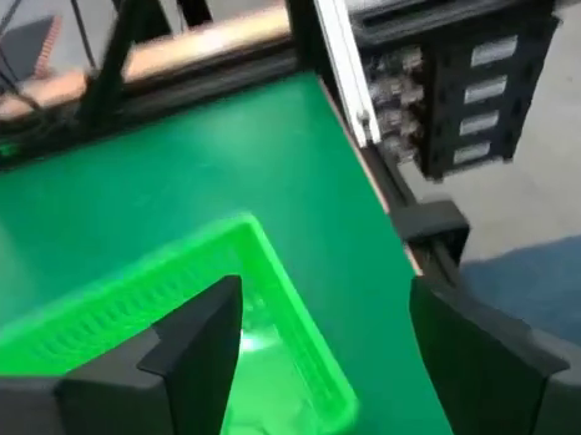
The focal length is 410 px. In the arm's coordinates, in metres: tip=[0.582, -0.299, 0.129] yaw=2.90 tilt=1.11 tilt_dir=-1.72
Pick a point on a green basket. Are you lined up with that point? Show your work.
Green basket: pixel (292, 403)
Where the gripper would land if lowered straight down: (350, 427)
Offset right in the picture ≈ -0.027 m
Offset up in the picture ≈ 0.013 m
Picture right, in the arm's axes = (cos(yaw), sin(yaw)) = (cos(2.90), sin(2.90)) = (-0.971, 0.239)
Picture up, in the arm's axes = (-sin(yaw), cos(yaw)) = (-0.239, -0.971)
Move = offset right · picture right + offset up · picture up = -0.027 · (-0.971, 0.239) + 0.013 · (-0.239, -0.971) = (0.023, -0.019) m
Target = tip + move = (0.582, -0.299) + (0.023, -0.019) = (0.605, -0.318) m
Distance to move = √(0.023² + (-0.019)²) = 0.030 m
Lined up (within 0.02 m)? 0.030 ≥ 0.02, so no
